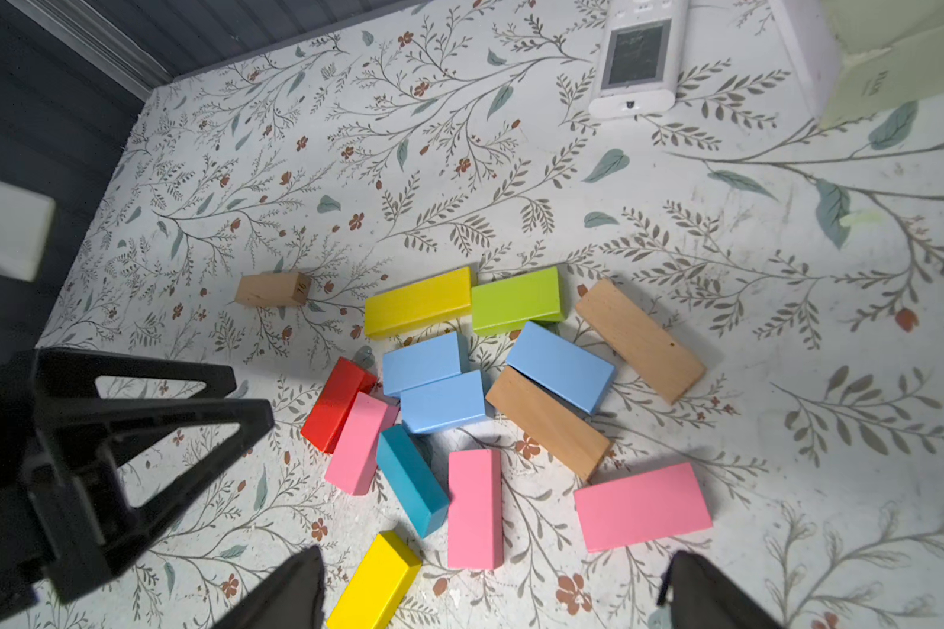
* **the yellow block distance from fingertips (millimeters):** 182
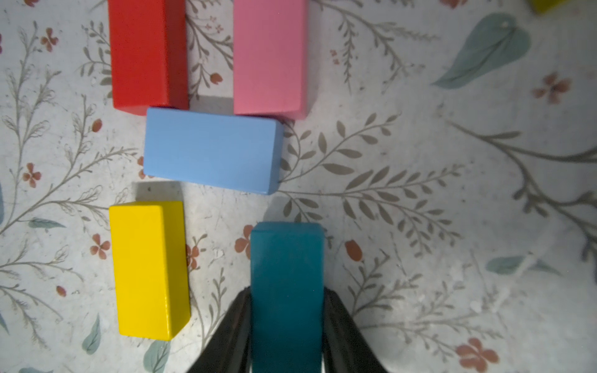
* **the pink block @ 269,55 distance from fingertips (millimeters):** 98
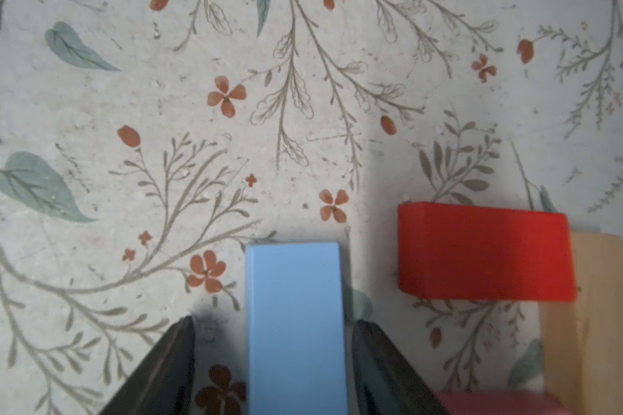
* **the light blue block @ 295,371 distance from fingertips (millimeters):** 10
